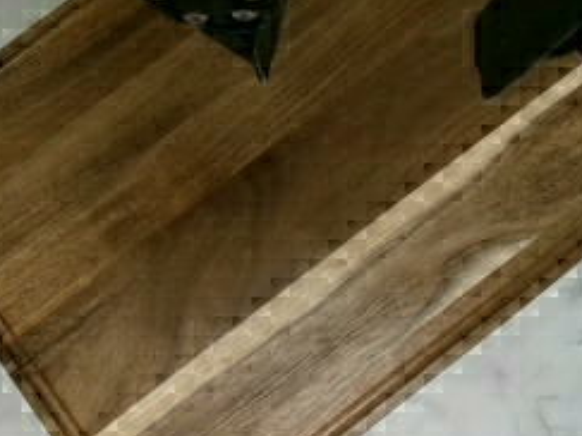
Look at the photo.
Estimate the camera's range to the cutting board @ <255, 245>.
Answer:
Around 435mm.
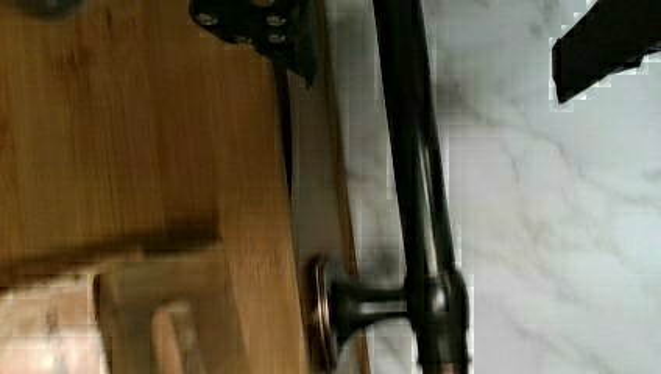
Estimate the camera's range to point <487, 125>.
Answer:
Around 283mm.
